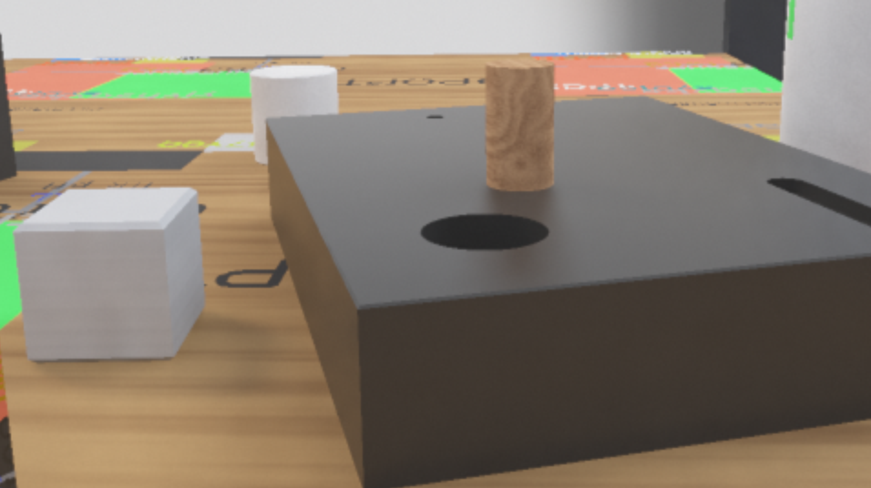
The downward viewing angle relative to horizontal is 17°.
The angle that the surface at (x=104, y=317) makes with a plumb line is 0°.
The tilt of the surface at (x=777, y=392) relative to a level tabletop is 90°.
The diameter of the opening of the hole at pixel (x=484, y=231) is 2.5 cm.
